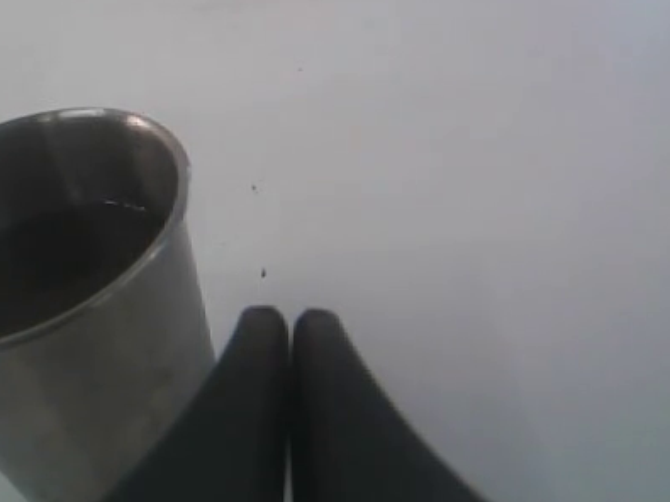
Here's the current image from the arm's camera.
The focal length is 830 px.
Ignoring sideways offset, the tumbler near (x=34, y=299) is ahead of the fingertips along the approach axis by 12.1 centimeters.
In this image, the tumbler near (x=34, y=299) sits on the gripper's left.
